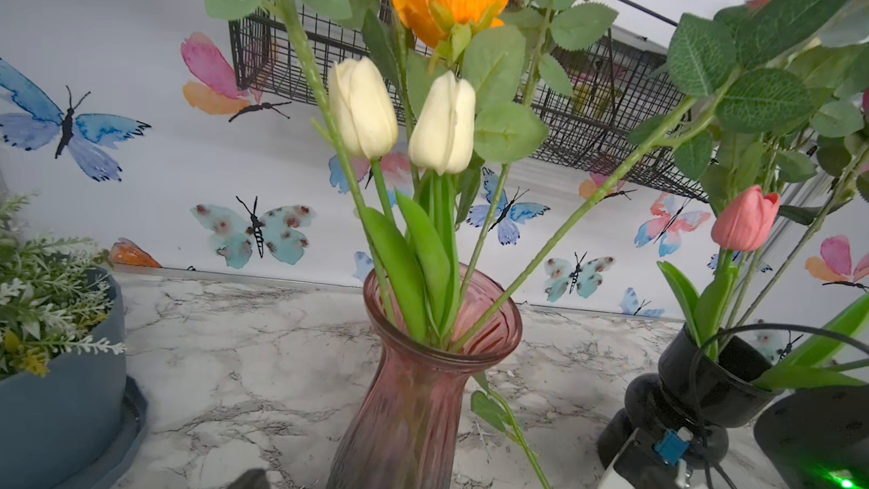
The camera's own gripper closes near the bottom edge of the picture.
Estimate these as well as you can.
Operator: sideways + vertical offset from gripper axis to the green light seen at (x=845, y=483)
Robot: Adjust 16.8 cm to the right and 5.3 cm down.
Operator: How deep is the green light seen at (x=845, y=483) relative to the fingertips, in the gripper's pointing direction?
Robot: 3.7 cm from the fingertips.
